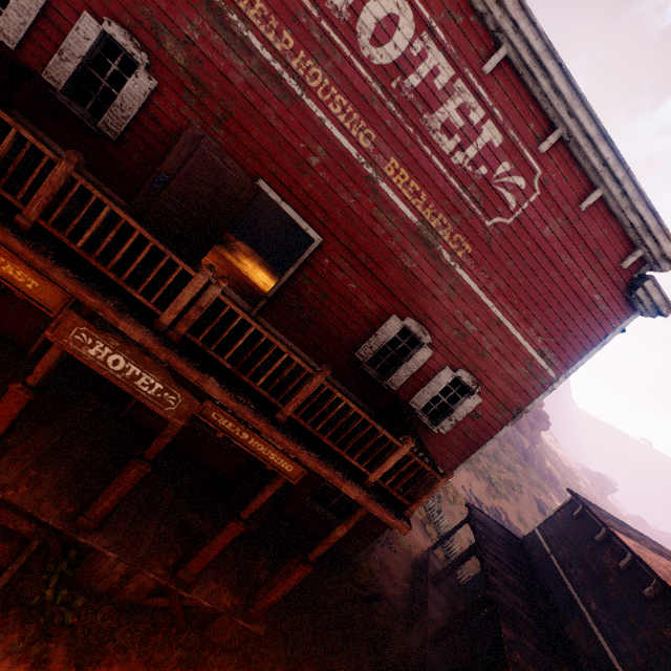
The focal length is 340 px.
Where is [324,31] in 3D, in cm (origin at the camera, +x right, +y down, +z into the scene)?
(-21, -569, 629)

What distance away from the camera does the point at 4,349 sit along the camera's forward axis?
7.12 m

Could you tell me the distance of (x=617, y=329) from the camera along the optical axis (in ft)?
28.5

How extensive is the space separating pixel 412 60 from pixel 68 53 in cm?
631

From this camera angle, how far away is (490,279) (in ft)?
26.3

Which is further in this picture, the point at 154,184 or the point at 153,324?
the point at 154,184

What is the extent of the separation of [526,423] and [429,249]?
2177 inches

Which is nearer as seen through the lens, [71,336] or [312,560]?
[71,336]

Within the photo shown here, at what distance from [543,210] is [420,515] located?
18.4 meters

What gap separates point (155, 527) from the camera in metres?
6.62

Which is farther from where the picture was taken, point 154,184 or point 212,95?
point 212,95

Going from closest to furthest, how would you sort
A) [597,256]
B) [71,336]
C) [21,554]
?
[71,336] → [21,554] → [597,256]

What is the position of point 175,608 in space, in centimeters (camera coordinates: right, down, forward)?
(-303, 518, 636)

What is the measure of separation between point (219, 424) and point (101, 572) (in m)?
3.85

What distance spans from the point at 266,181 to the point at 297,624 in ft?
34.6

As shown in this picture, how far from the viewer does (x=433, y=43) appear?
6.51m

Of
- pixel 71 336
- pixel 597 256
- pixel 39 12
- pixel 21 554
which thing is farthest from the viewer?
pixel 597 256

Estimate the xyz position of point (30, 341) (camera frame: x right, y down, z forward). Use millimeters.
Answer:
(-6755, 128, 7441)

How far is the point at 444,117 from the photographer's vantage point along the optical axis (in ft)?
22.6

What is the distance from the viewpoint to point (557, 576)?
437 inches

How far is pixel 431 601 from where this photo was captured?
38.8 feet

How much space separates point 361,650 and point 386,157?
1270cm

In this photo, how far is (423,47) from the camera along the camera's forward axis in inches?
257
